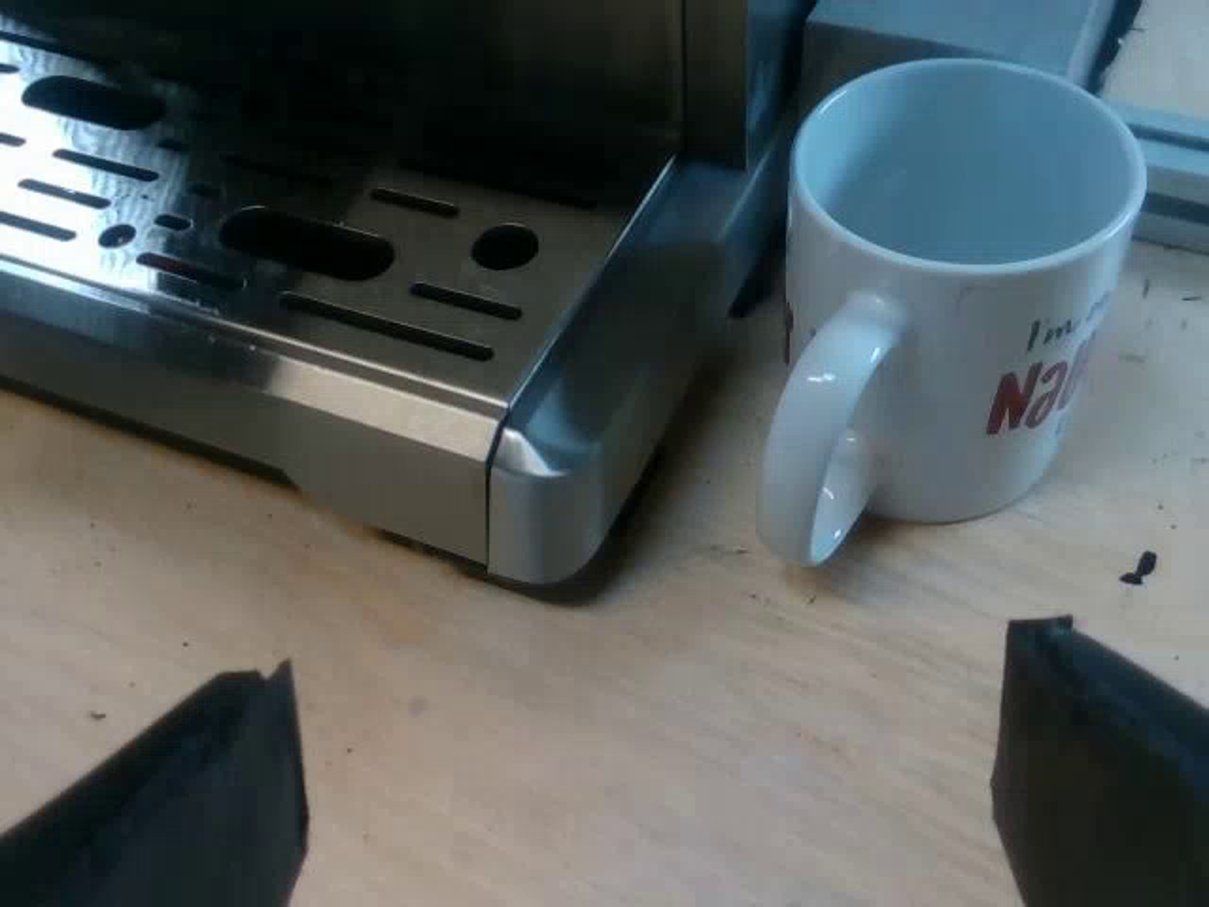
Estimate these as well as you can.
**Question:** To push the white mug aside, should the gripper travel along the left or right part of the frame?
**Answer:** right

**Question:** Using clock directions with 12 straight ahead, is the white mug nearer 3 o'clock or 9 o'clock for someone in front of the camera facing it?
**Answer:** 9 o'clock

